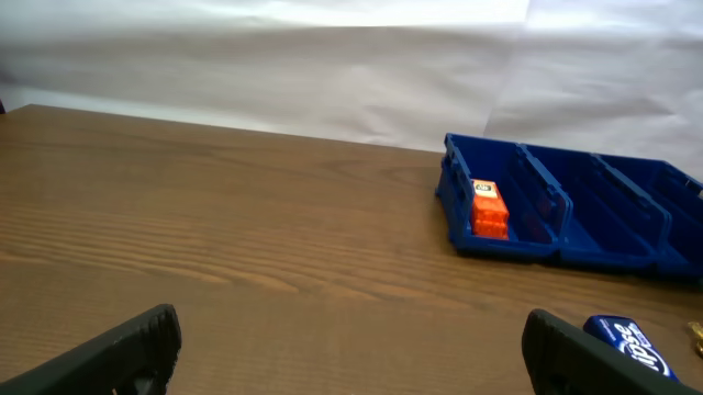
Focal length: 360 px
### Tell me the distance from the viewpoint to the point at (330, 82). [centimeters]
57.3

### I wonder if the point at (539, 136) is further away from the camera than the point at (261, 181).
yes

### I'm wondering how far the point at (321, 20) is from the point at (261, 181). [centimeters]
25.6

